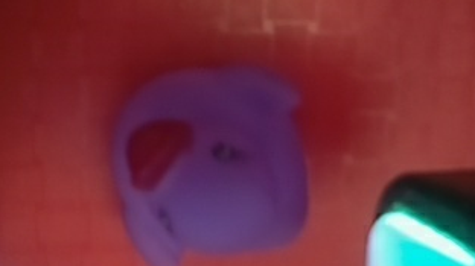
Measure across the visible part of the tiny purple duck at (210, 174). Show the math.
Real size ≈ 2.9 cm
Endpoints: (200, 71), (218, 254)
Size in pixels = √((218 - 200)² + (254 - 71)²) = 184 px
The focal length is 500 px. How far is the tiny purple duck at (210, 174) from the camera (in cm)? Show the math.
Depth = focal length · real size / size in pixels = 500 · 2.9 / 184 = 7.9 cm
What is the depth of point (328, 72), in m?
0.093
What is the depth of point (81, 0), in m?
0.086
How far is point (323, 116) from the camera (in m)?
0.094
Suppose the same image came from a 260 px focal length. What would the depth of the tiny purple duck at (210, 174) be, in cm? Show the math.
Depth = focal length · real size / size in pixels = 260 · 2.9 / 184 = 4.1 cm
